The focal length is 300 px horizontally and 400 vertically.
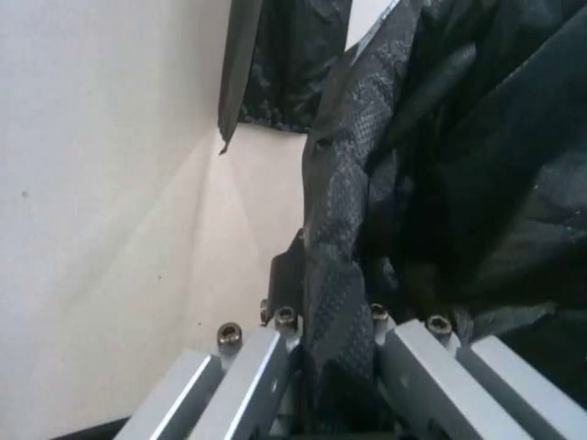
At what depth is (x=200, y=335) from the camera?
479mm

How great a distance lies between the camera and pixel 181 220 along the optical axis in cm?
40.4

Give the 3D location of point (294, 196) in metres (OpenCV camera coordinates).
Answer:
(0.003, -0.031, 0.469)

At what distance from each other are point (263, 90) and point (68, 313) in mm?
333

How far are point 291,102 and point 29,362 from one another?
42.9 centimetres

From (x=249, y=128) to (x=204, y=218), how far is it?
0.113m

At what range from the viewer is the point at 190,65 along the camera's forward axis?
0.344 meters

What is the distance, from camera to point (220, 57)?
354 millimetres

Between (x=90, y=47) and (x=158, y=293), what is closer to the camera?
(x=90, y=47)

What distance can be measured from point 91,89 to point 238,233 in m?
0.223

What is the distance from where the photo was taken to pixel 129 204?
0.367m

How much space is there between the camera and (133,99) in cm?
33.1

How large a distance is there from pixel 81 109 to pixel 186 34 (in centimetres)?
12.8

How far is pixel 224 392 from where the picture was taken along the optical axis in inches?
3.01

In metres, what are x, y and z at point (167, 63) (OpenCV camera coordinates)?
(-0.141, -0.136, 0.334)

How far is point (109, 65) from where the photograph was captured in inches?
12.27

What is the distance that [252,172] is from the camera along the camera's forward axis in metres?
0.426

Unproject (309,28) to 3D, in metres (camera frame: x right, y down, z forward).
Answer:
(0.023, -0.192, 0.388)

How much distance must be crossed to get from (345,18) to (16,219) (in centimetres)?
43.6

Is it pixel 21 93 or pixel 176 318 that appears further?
pixel 176 318

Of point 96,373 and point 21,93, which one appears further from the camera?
point 96,373
